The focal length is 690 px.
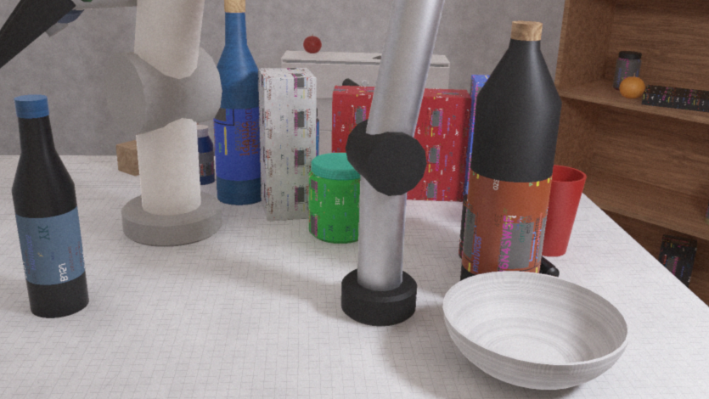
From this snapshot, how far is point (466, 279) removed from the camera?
0.715 m

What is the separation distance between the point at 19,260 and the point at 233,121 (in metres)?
0.340

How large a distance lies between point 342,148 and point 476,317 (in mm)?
429

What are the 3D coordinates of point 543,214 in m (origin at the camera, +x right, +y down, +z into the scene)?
(0.202, 0.016, 0.735)

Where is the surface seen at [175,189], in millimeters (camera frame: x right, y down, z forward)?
(-236, -13, 904)

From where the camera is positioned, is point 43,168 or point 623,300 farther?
point 623,300

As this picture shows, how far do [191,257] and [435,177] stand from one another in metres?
0.405

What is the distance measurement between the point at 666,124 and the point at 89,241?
1649mm

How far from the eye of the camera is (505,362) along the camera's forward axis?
0.587 m

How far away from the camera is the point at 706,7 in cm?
181.4

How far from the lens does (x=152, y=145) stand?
0.881 metres

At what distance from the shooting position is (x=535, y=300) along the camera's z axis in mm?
731

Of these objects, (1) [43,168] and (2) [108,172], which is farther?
(2) [108,172]

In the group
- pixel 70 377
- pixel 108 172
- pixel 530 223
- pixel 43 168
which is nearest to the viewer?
pixel 70 377

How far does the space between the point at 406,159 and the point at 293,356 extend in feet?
0.734

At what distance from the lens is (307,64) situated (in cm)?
282.0

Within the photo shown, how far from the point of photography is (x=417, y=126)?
3.436 feet

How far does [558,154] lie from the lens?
1988 mm

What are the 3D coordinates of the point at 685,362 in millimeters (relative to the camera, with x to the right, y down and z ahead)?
(329, 163, 681)

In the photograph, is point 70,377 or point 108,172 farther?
point 108,172

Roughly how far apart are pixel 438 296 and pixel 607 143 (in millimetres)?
1498

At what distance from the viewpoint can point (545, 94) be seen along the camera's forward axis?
0.686 metres

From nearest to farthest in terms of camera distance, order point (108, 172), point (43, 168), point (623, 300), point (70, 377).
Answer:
1. point (70, 377)
2. point (43, 168)
3. point (623, 300)
4. point (108, 172)
